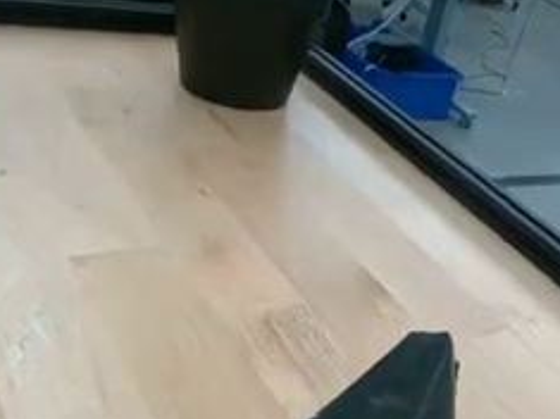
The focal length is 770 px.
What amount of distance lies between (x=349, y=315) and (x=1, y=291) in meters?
0.15

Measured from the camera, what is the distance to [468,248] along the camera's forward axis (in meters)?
0.47

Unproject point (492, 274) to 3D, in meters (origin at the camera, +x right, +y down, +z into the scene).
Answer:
(0.125, 0.039, 0.445)

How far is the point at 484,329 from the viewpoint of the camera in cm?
39.4

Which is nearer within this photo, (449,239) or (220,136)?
(449,239)

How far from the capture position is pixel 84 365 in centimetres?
33.0

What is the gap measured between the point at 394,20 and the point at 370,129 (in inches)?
108.46

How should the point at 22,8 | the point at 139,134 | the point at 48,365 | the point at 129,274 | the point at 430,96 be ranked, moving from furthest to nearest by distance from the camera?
the point at 430,96
the point at 22,8
the point at 139,134
the point at 129,274
the point at 48,365

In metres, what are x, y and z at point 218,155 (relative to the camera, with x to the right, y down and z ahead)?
(-0.036, -0.034, 0.511)

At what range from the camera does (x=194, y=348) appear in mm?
348

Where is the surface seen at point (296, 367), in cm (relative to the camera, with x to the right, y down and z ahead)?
(0.8, 6.9, 34.6)

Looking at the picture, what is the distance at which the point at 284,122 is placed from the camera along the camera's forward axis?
579 mm

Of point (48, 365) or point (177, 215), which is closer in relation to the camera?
point (48, 365)

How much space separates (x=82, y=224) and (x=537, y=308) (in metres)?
0.24

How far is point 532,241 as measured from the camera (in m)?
0.46

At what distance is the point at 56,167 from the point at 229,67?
0.15 metres

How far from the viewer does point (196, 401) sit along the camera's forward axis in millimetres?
321

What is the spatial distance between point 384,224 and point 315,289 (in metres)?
0.09

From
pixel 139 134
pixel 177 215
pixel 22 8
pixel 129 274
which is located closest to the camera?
pixel 129 274

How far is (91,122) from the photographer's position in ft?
1.71

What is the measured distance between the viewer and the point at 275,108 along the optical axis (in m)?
0.59

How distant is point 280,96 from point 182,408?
0.32m
